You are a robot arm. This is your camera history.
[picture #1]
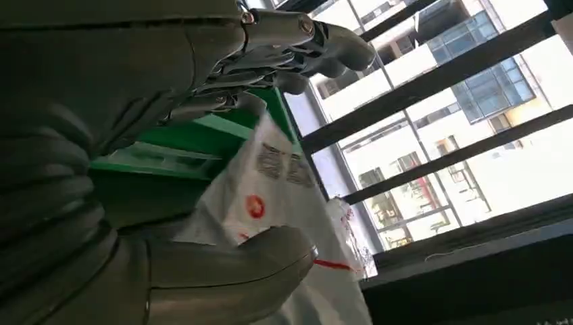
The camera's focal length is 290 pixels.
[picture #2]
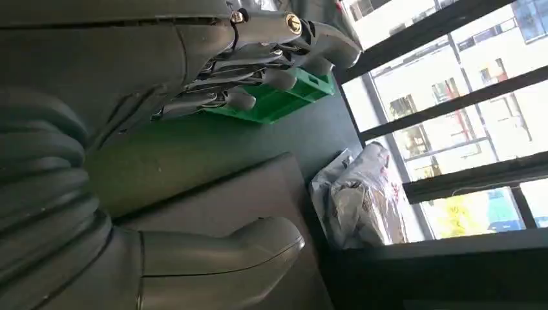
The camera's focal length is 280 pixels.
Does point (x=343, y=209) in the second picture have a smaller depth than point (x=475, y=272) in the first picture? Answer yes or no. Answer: No.
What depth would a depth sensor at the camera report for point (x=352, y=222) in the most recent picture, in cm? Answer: Roughly 39.4 centimetres.
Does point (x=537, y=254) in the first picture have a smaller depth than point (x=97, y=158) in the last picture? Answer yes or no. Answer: No.
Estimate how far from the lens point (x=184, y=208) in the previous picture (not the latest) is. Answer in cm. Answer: Roughly 37.4 centimetres.
